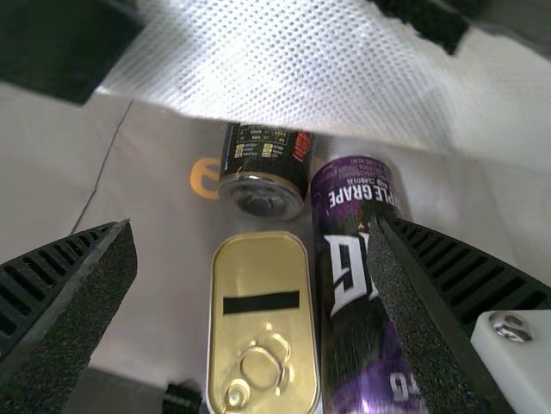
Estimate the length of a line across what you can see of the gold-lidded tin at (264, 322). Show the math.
Actual size ≈ 5.5 cm
Edges: (210, 322), (312, 322)
Size in the image = 312 - 210 = 102 px
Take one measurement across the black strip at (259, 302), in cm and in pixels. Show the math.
Actual size ≈ 4.2 cm
Edges: (223, 306), (298, 299)
Size in the image = √((298 - 223)² + (306 - 299)²) = 75 px
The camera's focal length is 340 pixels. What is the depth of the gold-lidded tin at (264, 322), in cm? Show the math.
Distance from the camera = focal length × actual size / size in the image = 340 × 5.5 / 102 = 18.3 cm
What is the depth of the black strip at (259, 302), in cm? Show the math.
Distance from the camera = focal length × actual size / size in the image = 340 × 4.2 / 75 = 19.0 cm
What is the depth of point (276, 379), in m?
0.166
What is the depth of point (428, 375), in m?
0.072
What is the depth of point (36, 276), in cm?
8.1
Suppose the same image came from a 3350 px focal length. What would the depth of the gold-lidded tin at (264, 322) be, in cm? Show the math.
Distance from the camera = focal length × actual size / size in the image = 3350 × 5.5 / 102 = 180.6 cm
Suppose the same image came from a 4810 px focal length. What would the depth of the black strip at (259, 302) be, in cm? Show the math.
Distance from the camera = focal length × actual size / size in the image = 4810 × 4.2 / 75 = 269.4 cm
